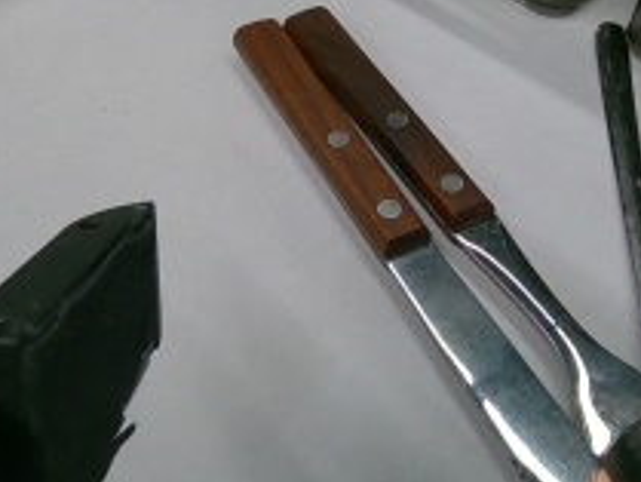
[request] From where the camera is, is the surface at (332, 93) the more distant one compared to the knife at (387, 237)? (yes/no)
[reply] yes
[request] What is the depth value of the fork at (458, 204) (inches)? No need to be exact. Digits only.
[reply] 6
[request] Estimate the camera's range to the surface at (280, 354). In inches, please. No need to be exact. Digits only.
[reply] 6
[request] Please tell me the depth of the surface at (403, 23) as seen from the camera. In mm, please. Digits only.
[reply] 221
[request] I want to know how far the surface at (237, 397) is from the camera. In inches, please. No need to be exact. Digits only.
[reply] 6
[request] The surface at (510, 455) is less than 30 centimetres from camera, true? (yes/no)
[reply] yes
